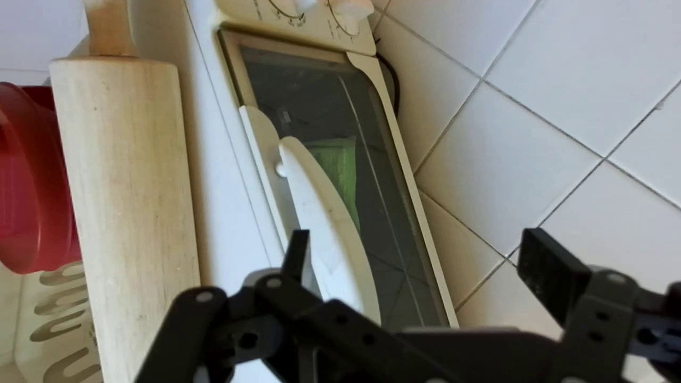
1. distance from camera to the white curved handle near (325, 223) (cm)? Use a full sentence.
From the viewpoint of this photo, the white curved handle near (325, 223) is 18.8 cm away.
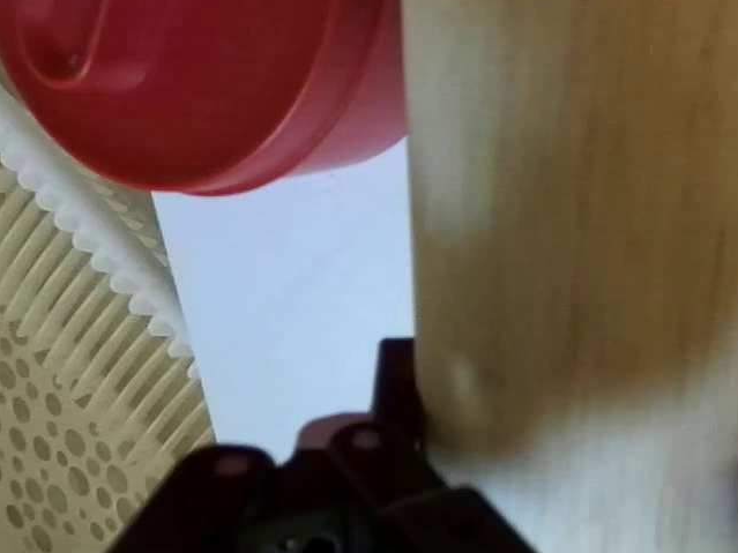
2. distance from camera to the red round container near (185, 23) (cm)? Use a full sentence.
From the viewpoint of this photo, the red round container near (185, 23) is 19.0 cm away.
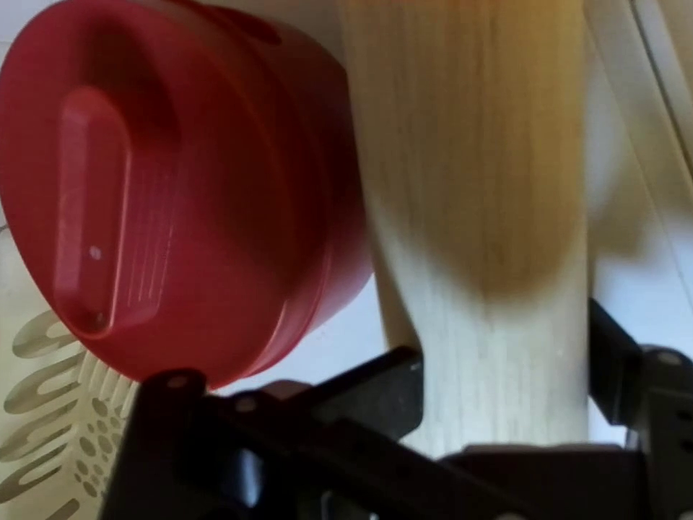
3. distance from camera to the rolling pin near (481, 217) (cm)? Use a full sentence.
From the viewpoint of this photo, the rolling pin near (481, 217) is 12.1 cm away.
